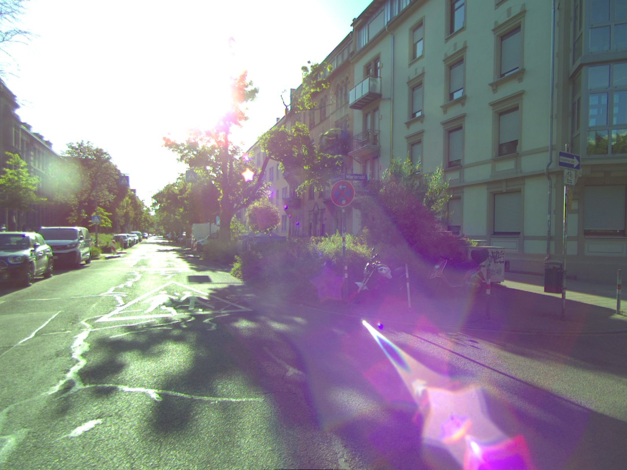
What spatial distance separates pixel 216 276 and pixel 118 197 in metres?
72.7

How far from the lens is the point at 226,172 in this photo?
24099 millimetres

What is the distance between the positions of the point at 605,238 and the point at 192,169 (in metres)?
24.5

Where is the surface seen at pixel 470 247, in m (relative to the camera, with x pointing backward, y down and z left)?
(-10.24, 0.32, -4.14)

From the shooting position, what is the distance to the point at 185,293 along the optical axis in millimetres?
9073

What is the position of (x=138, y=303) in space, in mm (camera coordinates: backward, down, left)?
(-8020, 1375, 3659)

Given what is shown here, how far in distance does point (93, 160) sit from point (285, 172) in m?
18.6

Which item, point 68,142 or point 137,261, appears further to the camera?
point 68,142

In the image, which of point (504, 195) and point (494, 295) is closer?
point (494, 295)

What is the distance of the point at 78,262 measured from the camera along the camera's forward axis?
16857 millimetres

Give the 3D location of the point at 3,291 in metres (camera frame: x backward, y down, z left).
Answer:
(-9.10, 1.30, 7.38)

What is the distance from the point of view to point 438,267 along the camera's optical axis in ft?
32.5

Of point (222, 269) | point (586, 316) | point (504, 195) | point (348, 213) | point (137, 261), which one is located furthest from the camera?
point (348, 213)

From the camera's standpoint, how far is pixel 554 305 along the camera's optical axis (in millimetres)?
8566

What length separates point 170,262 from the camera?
17.4 m

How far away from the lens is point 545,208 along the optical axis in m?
14.7

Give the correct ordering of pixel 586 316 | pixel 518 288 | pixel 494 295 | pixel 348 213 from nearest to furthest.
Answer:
pixel 586 316
pixel 494 295
pixel 518 288
pixel 348 213

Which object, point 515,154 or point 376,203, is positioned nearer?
point 376,203

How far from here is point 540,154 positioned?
15111mm

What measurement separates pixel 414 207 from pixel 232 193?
15557 mm

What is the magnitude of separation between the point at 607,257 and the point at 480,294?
780cm

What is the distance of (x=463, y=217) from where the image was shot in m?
18.8

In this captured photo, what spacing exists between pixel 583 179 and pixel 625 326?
887 centimetres
